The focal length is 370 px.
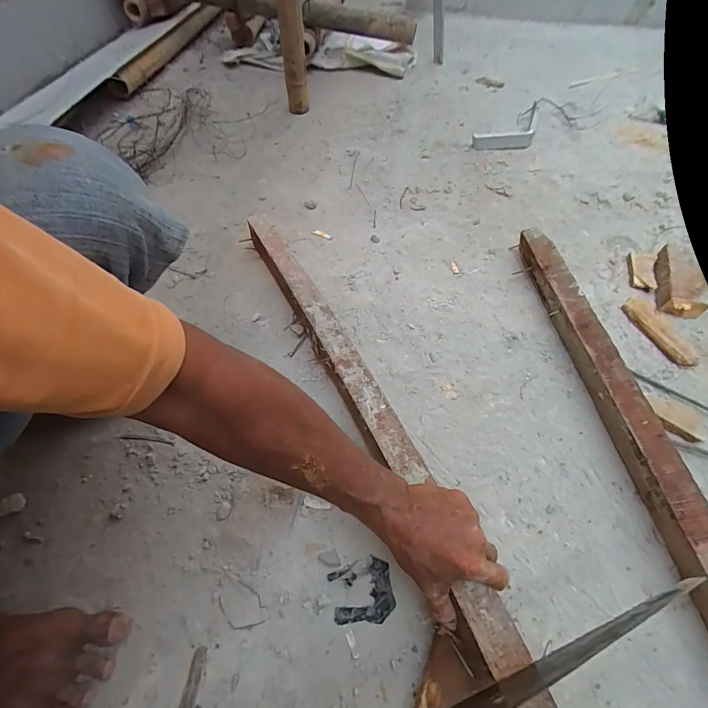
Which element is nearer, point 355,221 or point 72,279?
point 72,279

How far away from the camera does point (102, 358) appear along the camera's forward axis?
19.4 cm

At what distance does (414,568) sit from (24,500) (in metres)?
0.492

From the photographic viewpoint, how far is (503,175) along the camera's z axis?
3.056 ft

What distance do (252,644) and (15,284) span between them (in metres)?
0.411

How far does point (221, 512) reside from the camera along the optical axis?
0.457 metres

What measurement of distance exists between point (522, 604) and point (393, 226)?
0.671 m

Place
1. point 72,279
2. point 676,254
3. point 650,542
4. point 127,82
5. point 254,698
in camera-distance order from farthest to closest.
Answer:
point 127,82 > point 676,254 > point 650,542 > point 254,698 > point 72,279

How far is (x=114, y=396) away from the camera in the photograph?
208 millimetres

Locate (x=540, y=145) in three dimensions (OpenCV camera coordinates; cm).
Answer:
(50.8, -56.8, 101.8)

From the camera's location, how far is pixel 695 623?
40.9 centimetres

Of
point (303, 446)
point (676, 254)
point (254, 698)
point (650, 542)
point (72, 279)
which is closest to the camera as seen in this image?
point (72, 279)

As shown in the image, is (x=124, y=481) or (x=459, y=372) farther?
(x=459, y=372)

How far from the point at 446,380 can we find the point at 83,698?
0.546 metres

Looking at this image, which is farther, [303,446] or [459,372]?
[459,372]

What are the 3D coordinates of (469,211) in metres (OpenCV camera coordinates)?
(0.258, -0.320, 0.836)

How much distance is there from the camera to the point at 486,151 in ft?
3.257

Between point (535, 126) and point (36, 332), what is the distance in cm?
127.4

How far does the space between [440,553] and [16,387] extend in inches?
12.58

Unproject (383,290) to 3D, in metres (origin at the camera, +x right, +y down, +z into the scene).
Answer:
(0.053, -0.115, 0.677)

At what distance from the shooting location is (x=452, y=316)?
25.43 inches

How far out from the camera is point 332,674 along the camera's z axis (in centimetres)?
38.1

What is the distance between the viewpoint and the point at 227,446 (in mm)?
277
